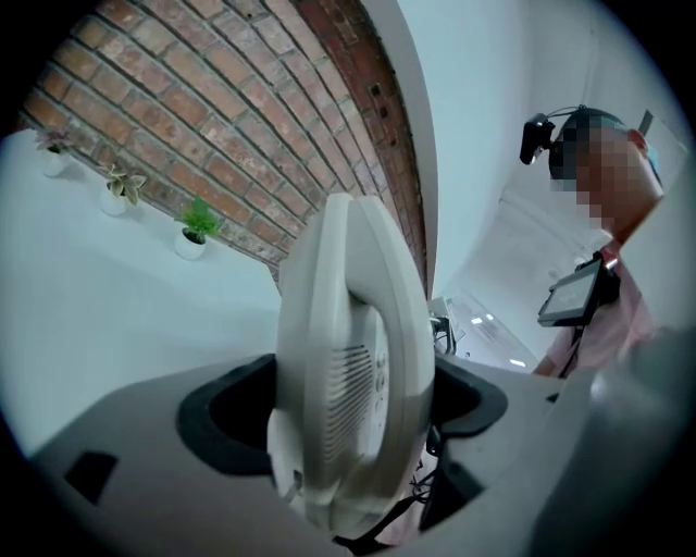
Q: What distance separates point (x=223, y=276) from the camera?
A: 11.7 in
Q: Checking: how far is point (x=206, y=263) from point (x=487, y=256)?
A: 137.8 in
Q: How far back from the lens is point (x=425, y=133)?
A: 15.3 in
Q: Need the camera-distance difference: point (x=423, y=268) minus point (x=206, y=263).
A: 48.9 in
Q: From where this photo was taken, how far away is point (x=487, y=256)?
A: 94.1 in
